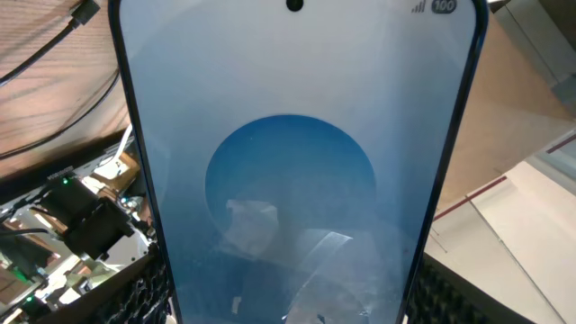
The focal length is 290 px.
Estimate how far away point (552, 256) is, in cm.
213.8
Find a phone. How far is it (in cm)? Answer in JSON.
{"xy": [297, 95], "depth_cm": 6.8}
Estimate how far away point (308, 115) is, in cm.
7.0
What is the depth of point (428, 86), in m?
0.066
